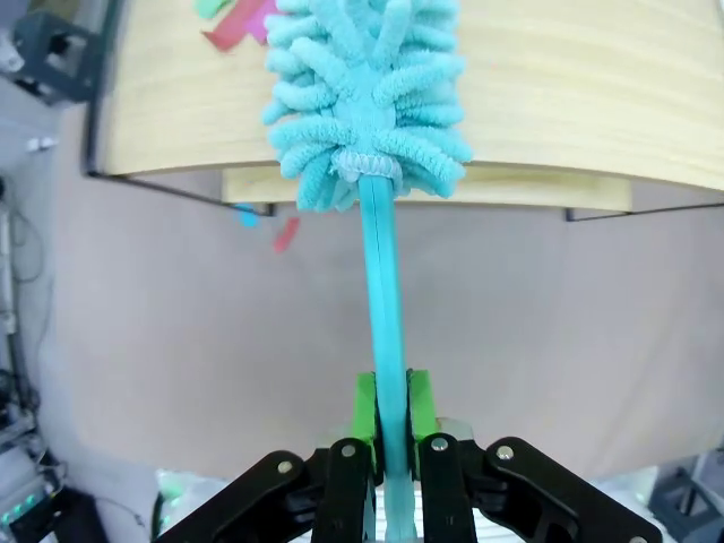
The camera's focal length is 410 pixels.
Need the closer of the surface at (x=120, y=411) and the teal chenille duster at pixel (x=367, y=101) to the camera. The teal chenille duster at pixel (x=367, y=101).
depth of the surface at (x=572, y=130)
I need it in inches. 6.8 inches.
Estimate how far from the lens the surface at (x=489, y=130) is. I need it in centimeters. 17.5 centimeters.
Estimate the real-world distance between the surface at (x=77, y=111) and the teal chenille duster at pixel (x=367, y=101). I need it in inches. 26.1 inches.
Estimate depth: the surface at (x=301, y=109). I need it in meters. 0.139 meters.
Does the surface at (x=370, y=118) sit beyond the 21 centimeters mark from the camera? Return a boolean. False
